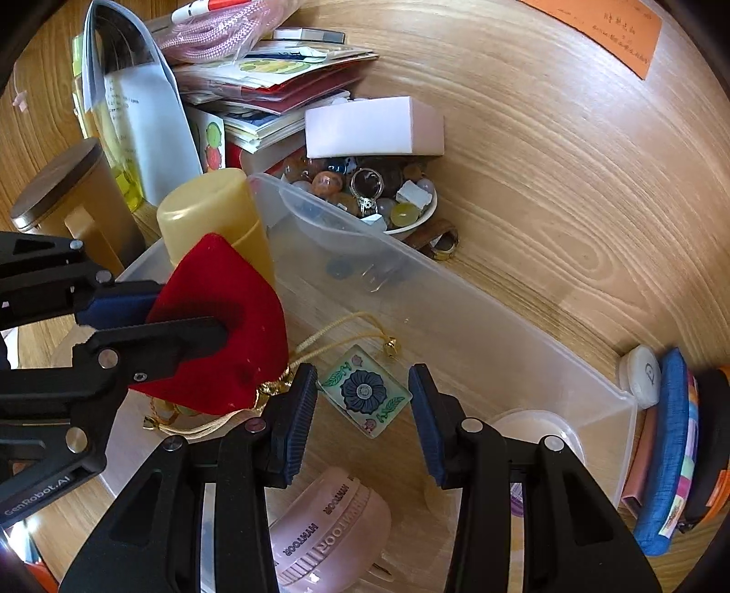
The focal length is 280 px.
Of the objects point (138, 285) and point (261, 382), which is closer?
point (138, 285)

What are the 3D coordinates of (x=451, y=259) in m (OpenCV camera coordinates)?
(0.077, -0.037, 0.229)

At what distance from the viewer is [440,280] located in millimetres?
122

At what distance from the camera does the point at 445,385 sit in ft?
0.541

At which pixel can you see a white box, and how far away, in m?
(373, 127), 0.132 m

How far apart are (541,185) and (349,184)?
0.139 m

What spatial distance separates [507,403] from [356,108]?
0.197m

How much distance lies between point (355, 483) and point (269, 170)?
7.48 inches

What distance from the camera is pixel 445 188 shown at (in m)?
0.209

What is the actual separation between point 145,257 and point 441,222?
214mm

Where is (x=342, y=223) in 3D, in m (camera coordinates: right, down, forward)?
(-0.009, -0.040, 0.137)

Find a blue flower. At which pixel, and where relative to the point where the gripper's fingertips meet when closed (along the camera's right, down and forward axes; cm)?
(366,392), offset (0.1, 0.0, -1.7)

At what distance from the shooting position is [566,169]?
0.141 meters

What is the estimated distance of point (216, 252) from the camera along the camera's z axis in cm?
9.0

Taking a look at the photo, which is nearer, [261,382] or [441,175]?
[261,382]

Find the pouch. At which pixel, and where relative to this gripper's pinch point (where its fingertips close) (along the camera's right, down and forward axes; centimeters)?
[222,319], offset (-5.6, -3.0, -2.6)

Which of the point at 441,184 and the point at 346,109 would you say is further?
the point at 441,184

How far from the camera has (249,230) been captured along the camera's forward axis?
0.111 meters

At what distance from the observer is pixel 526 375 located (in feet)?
0.413

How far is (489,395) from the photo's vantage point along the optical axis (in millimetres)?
158
